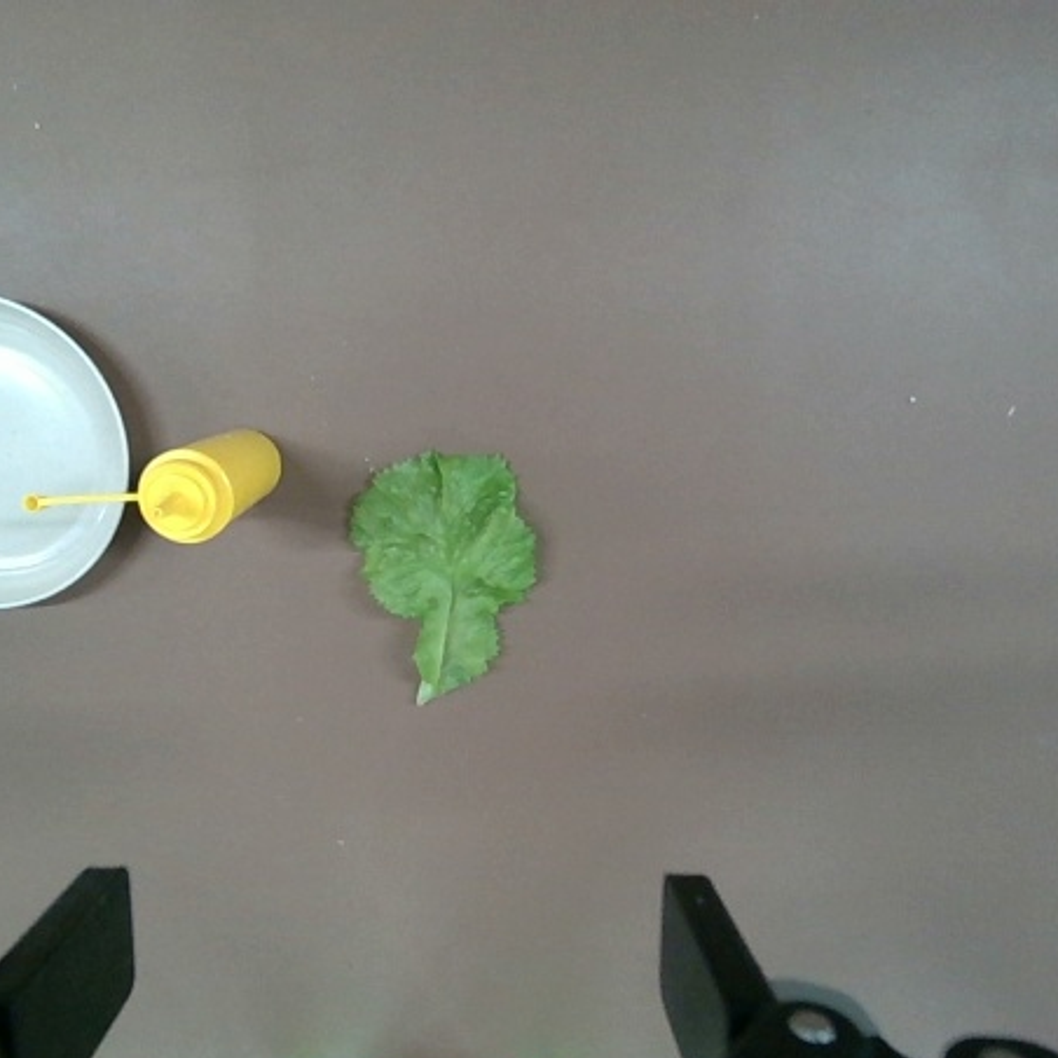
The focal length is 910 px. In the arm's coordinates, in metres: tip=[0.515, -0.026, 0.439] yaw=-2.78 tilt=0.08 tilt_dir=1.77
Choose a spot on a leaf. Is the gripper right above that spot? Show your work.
Leaf: at (445, 544)
Where the gripper would land: (448, 533)
Error right in the picture ≈ -0.002 m
Error up in the picture ≈ -0.007 m
Picture right, in the arm's axes = (cos(yaw), sin(yaw)) = (cos(-2.78), sin(-2.78)) = (-0.935, -0.354)
Picture up, in the arm's axes = (-sin(yaw), cos(yaw)) = (0.354, -0.935)
Move = error right · picture right + error up · picture up = -0.002 · (-0.935, -0.354) + (-0.007) · (0.354, -0.935) = (-0.001, 0.007) m
New position = tip + move = (0.515, -0.026) + (-0.001, 0.007) = (0.514, -0.019) m
Distance to move = √((-0.001)² + 0.007²) = 0.007 m
Lined up (within 0.02 m)? 0.007 < 0.02, so yes
